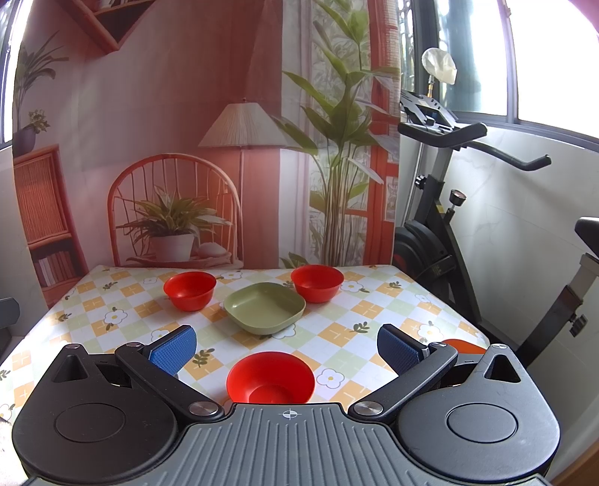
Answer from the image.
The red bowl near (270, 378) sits 40.0 centimetres from the camera.
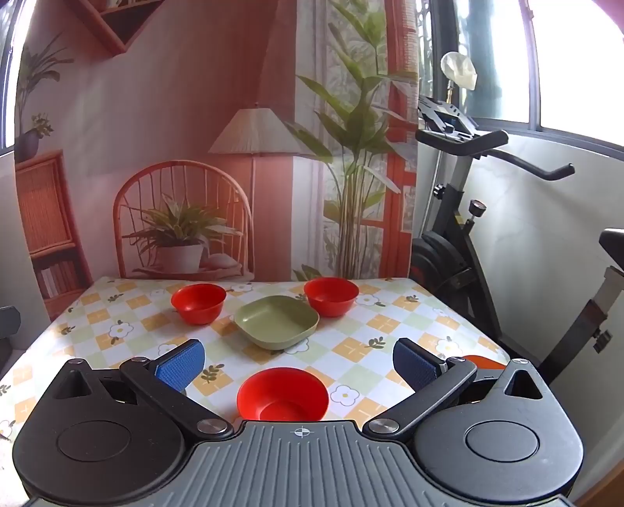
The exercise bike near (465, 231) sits 80.8 centimetres from the camera.
